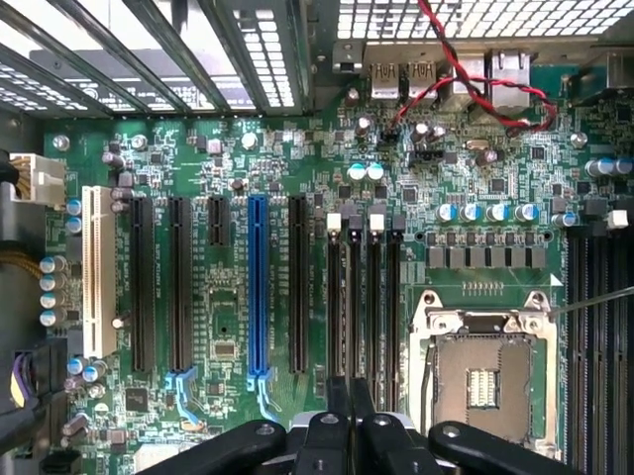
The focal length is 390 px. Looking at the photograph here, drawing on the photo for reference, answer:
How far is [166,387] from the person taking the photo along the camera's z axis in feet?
0.626

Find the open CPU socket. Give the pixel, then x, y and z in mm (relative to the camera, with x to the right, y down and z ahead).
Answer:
(485, 371), at (89, 68, 203)

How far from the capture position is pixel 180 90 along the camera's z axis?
0.174m

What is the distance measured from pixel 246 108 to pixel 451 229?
0.122 metres

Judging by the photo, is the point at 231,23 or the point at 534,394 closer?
the point at 231,23

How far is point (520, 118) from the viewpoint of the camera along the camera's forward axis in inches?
7.88

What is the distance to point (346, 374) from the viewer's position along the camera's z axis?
203mm

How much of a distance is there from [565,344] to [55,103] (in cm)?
28.3

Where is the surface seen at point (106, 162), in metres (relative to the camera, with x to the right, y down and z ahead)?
(-0.106, -0.040, 0.195)

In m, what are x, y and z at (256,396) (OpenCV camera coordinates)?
(-0.032, 0.082, 0.206)

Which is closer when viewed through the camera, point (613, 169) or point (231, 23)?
point (231, 23)

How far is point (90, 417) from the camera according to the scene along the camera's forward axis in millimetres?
208

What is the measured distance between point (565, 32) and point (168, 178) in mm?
195

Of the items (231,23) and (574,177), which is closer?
(231,23)

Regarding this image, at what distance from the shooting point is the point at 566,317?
0.664 ft

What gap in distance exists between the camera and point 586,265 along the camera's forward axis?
0.655 ft

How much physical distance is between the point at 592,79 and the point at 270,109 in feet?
0.513

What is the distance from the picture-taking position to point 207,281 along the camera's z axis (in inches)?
8.14
